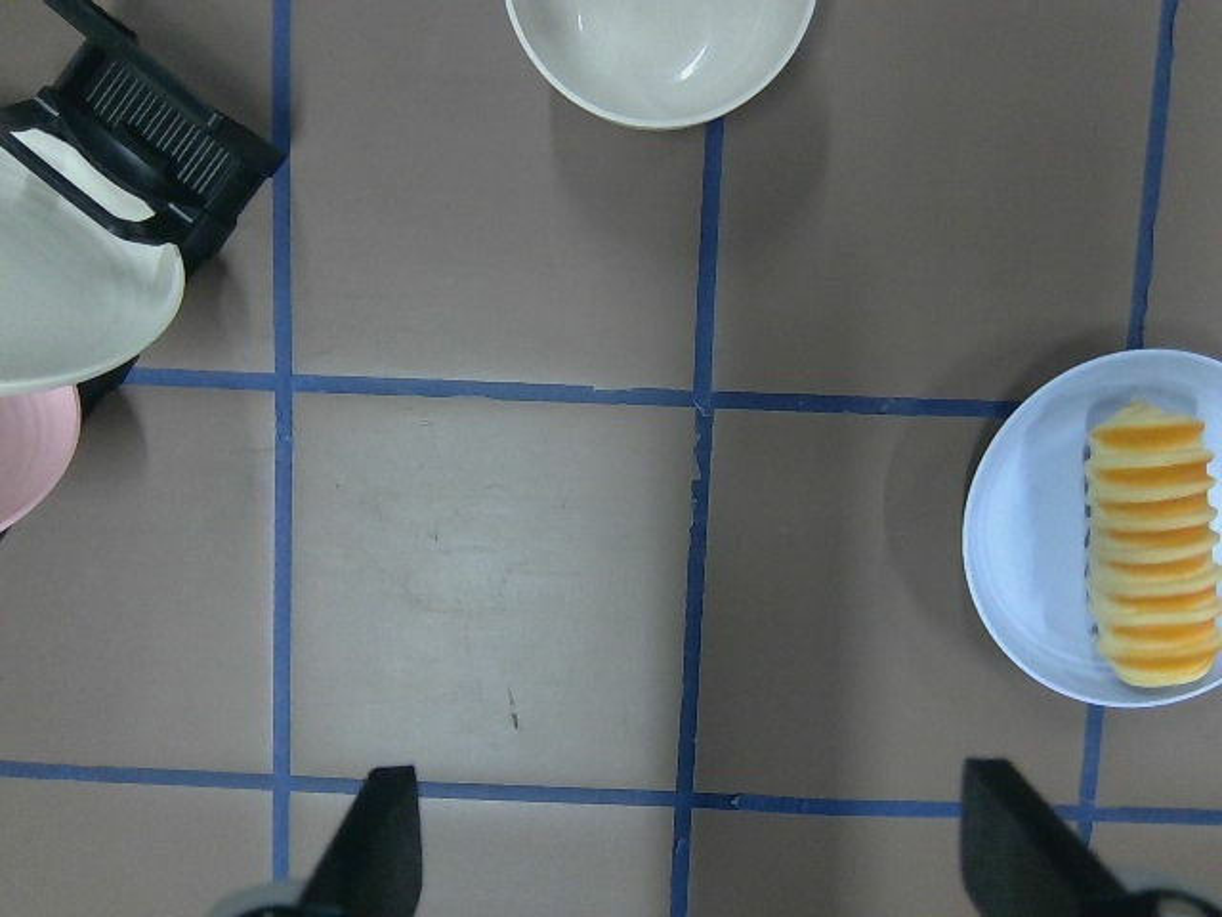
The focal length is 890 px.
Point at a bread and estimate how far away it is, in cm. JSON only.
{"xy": [1152, 572], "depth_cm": 46.8}
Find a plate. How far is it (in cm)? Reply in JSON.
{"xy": [1024, 516], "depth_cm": 50.9}
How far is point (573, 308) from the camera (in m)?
0.500
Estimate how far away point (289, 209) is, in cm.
49.5
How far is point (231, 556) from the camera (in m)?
0.516
